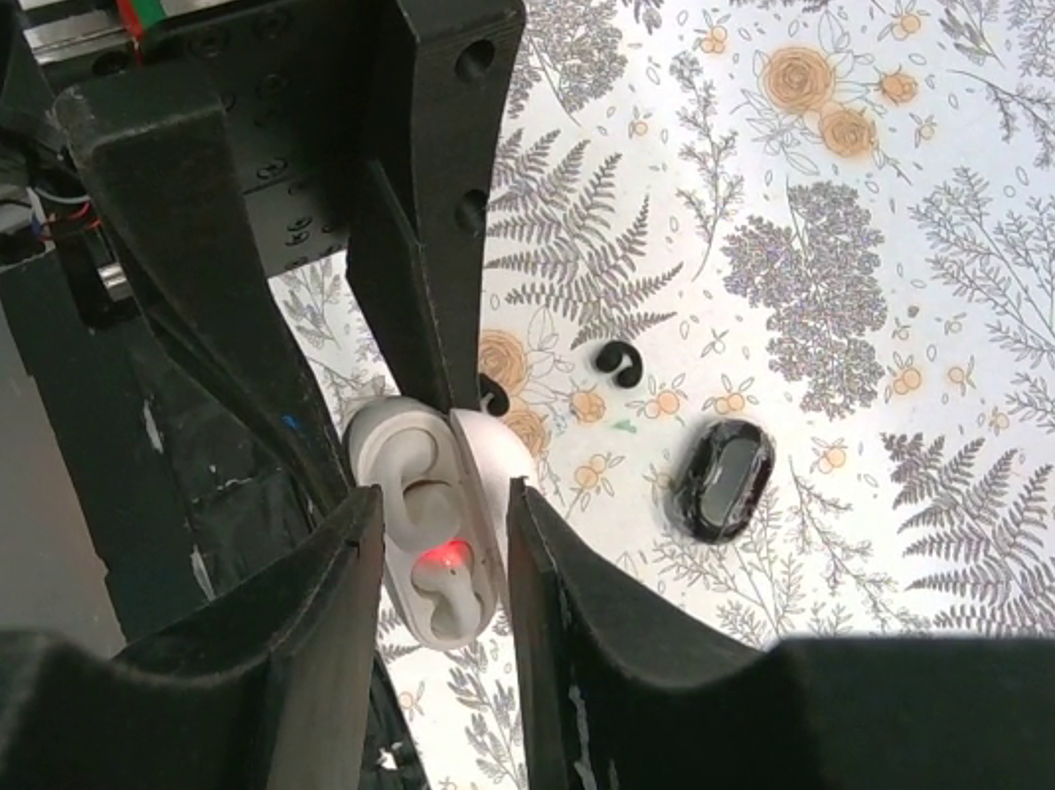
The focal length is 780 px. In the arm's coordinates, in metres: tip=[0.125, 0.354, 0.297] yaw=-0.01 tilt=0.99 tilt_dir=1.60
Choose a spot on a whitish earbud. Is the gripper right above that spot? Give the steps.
Whitish earbud: at (443, 571)
Going straight down, the gripper lands at: (451, 502)
Offset right in the picture ≈ -0.003 m
Offset up in the picture ≈ -0.016 m
Picture right, in the arm's axes = (cos(yaw), sin(yaw)) = (cos(-0.01), sin(-0.01)) = (1.000, -0.010)
Picture up, in the arm's axes = (-sin(yaw), cos(yaw)) = (0.010, 1.000)
Move = offset right · picture right + offset up · picture up = -0.003 · (1.000, -0.010) + (-0.016) · (0.010, 1.000) = (-0.003, -0.016) m
New position = tip + move = (0.125, 0.354) + (-0.003, -0.016) = (0.122, 0.338) m
Distance to move = √((-0.003)² + (-0.016)²) = 0.016 m
Lined up (within 0.02 m)? 0.016 < 0.02, so yes
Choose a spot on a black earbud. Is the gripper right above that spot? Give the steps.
Black earbud: at (619, 360)
Going straight down, the gripper lands at: (451, 502)
Offset right in the picture ≈ 0.074 m
Offset up in the picture ≈ 0.075 m
Picture right, in the arm's axes = (cos(yaw), sin(yaw)) = (cos(-0.01), sin(-0.01)) = (1.000, -0.010)
Picture up, in the arm's axes = (-sin(yaw), cos(yaw)) = (0.010, 1.000)
Move = offset right · picture right + offset up · picture up = 0.074 · (1.000, -0.010) + 0.075 · (0.010, 1.000) = (0.075, 0.074) m
New position = tip + move = (0.125, 0.354) + (0.075, 0.074) = (0.200, 0.428) m
Distance to move = √(0.075² + 0.074²) = 0.105 m
Lined up (within 0.02 m)? 0.105 ≥ 0.02, so no
